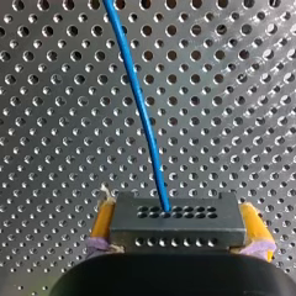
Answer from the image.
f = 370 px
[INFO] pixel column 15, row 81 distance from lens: 32.7 centimeters.
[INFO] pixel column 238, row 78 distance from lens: 31.3 centimeters.
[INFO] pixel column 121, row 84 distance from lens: 31.9 centimeters.
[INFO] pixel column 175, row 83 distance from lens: 31.5 centimeters.
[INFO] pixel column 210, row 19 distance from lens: 29.2 centimeters.
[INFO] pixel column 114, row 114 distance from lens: 33.3 centimeters.
